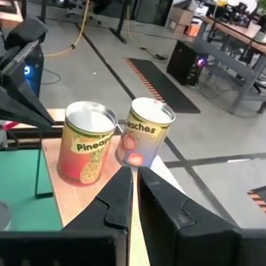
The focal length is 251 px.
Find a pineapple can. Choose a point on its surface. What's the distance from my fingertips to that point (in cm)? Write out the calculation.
Where the fingertips would meet: pixel (140, 179), depth: about 10.9 cm
Pineapple can: pixel (85, 144), depth: about 31.3 cm
Ahead = object depth - fingertip depth = 31.3 - 10.9 = 20.4 cm
Right of the fingertips: about -5.0 cm
Down from the fingertips: about -0.8 cm
Straight-line distance = sqrt(ahead^2 + right^2 + down^2) = sqrt(20.4^2 + (-5.0)^2 + (-0.8)^2) = 21.0 cm
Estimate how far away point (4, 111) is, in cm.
27.7
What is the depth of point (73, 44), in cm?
363.1
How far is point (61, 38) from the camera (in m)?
3.67
